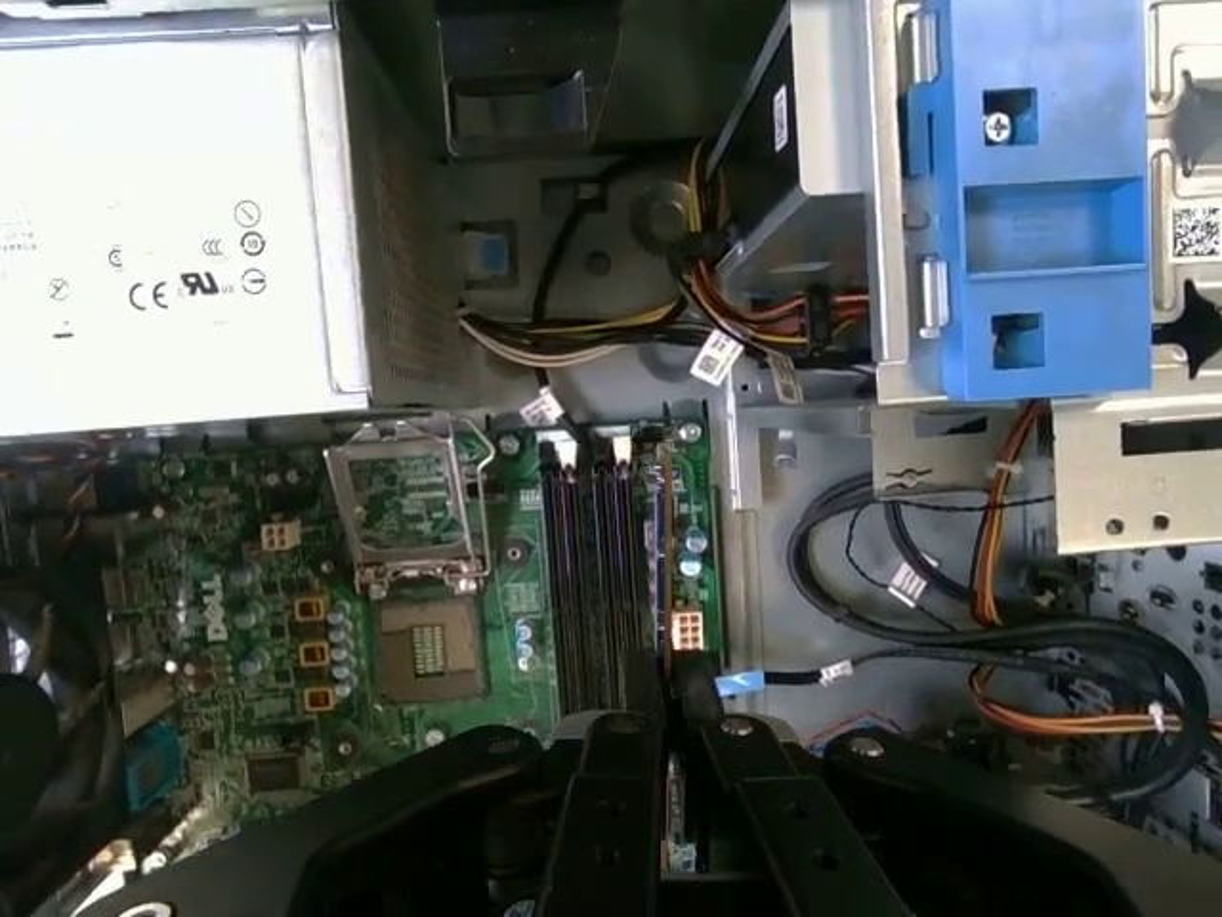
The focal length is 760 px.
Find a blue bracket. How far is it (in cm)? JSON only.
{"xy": [1030, 193], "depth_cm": 15.0}
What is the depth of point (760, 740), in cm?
11.6
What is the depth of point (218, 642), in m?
0.300
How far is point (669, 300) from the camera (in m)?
0.306
